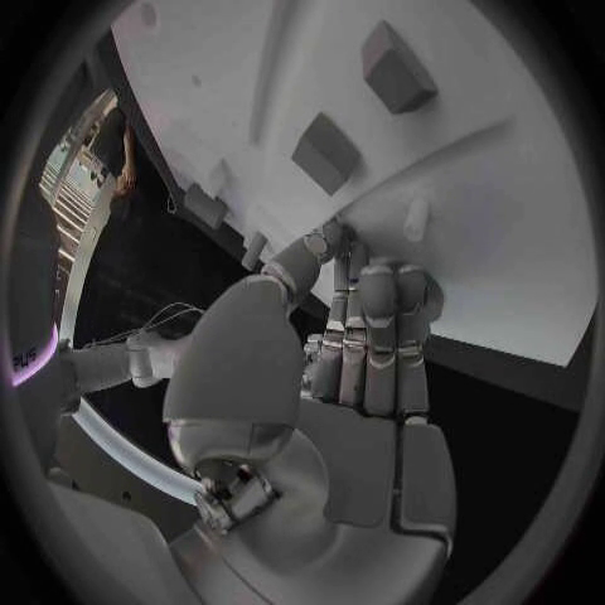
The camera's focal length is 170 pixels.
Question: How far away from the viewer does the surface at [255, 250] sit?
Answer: 18.2 cm

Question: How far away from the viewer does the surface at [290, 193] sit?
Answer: 11.2 cm

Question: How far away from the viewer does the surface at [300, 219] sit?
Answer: 13.2 cm

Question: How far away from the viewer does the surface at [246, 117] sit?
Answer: 6.7 cm

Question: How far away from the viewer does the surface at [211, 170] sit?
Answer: 12.0 cm

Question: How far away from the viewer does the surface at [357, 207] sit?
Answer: 9.1 cm

